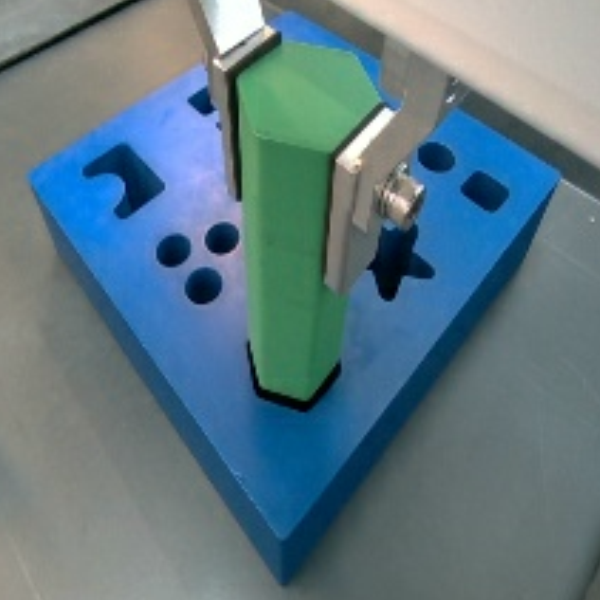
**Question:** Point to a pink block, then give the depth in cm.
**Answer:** no pink block in this image

